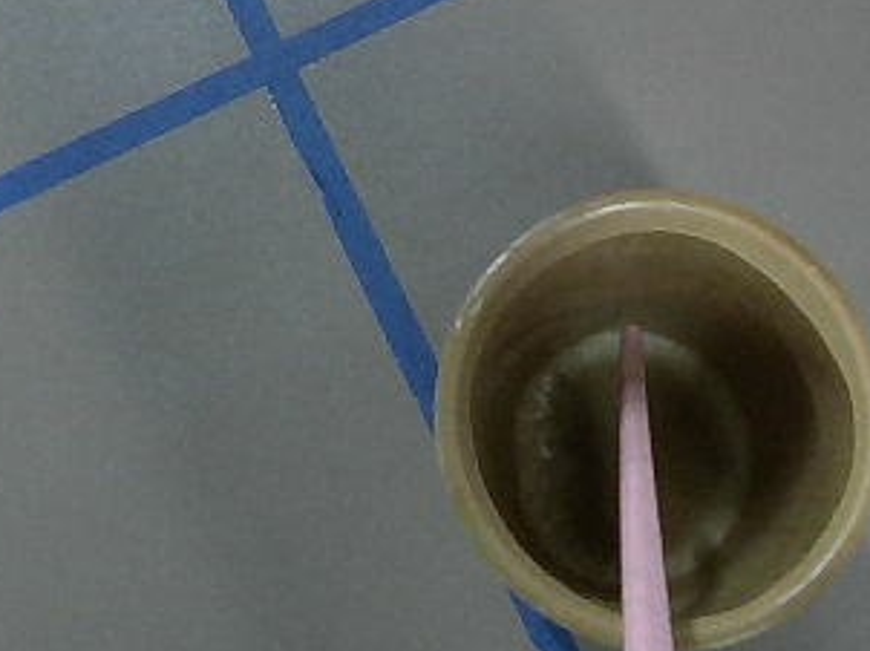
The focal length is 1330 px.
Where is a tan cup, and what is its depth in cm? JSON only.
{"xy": [816, 387], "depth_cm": 27.0}
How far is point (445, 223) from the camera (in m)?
0.375
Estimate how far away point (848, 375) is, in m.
0.244
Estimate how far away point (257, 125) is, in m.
0.382
